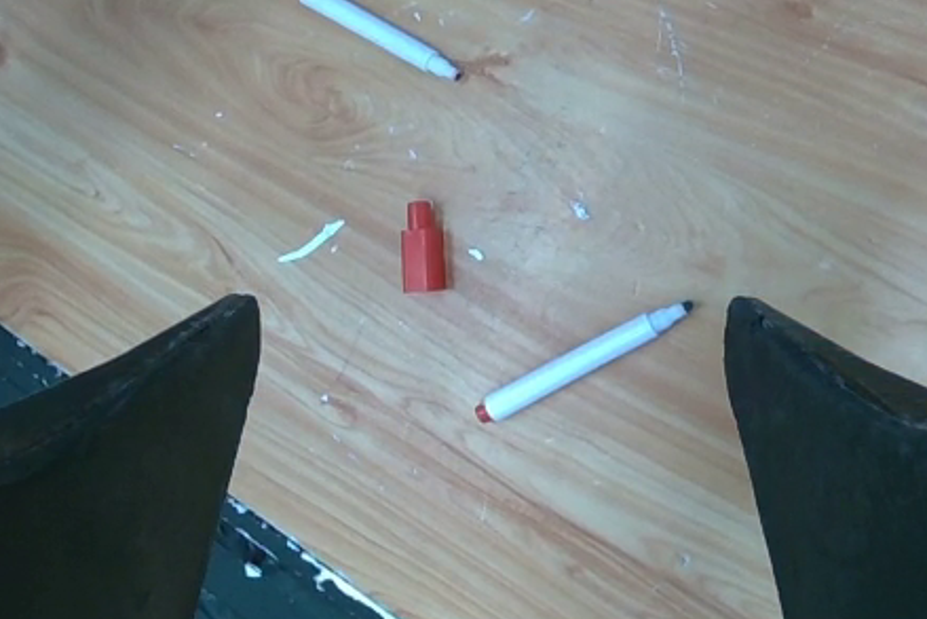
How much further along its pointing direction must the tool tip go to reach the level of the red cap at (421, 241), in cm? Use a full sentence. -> For the fingertips to be even with the red cap at (421, 241), the arm must advance 10.5 cm.
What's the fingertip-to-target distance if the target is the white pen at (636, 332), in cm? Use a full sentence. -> The separation between the fingertips and the white pen at (636, 332) measures 14.0 cm.
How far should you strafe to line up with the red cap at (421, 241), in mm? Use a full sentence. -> The horizontal offset in the image from the tool tip to the red cap at (421, 241) is 21 mm to the left.
